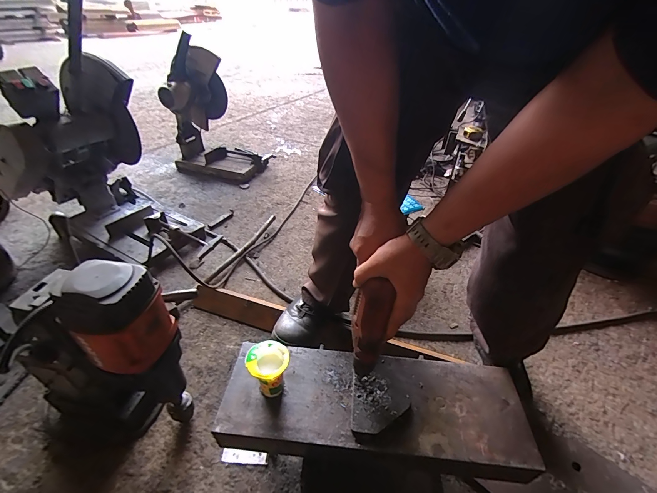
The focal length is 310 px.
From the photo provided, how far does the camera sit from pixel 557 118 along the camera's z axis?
0.924 feet

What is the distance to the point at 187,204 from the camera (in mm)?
1396

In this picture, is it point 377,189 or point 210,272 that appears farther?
point 210,272

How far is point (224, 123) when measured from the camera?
2.18 metres

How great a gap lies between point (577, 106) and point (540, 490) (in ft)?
2.42

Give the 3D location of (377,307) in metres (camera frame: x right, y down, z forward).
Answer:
(0.068, 0.084, 0.423)

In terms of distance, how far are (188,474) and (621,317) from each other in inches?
51.21

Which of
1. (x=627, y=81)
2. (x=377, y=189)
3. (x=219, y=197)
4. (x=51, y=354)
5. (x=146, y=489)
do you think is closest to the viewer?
(x=627, y=81)

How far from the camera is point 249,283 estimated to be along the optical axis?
1054 mm

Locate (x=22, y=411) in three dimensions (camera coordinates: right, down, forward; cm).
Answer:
(-71.2, 38.2, 71.4)

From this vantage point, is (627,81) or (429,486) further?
(429,486)

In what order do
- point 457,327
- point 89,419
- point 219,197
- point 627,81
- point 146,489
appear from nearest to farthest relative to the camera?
point 627,81, point 146,489, point 89,419, point 457,327, point 219,197

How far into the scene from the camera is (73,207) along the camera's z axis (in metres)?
1.33

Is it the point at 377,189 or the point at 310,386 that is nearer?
the point at 377,189

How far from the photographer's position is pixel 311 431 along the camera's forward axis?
52.5 cm

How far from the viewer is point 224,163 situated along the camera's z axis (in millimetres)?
1590

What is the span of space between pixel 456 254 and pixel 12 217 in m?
1.70

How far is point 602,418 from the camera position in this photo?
0.74 meters

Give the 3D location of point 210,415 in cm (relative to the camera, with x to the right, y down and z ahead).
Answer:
(-27.7, 39.6, 72.1)

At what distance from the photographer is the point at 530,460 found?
500 millimetres

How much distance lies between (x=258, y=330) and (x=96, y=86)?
32.58 inches

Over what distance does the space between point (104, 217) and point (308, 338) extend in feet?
3.12

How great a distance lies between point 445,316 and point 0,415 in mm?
1161
